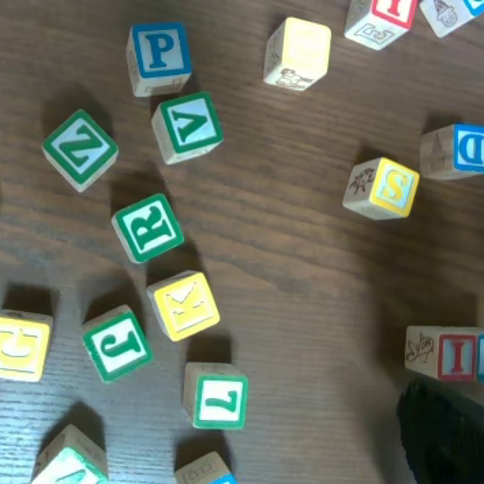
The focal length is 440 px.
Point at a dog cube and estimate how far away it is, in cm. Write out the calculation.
Position in the image: (299, 42)
Opposite edges: (266, 50), (329, 58)
Size in pixels = sqrt((329 - 266)^2 + (58 - 50)^2) = 64 px
Real size ≈ 3.9 cm
Distance from the camera = focal length * real size / size in pixels = 440 * 3.9 / 64 = 26.8 cm
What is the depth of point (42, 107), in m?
0.258
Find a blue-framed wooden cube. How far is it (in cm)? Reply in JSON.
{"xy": [157, 49], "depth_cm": 24.3}
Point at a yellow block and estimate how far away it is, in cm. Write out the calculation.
Position in the image: (18, 331)
Opposite edges: (10, 378), (20, 312)
Size in pixels = sqrt((20 - 10)^2 + (378 - 312)^2) = 67 px
Real size ≈ 3.3 cm
Distance from the camera = focal length * real size / size in pixels = 440 * 3.3 / 67 = 21.7 cm
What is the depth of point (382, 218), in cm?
29.4
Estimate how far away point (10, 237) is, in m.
0.253
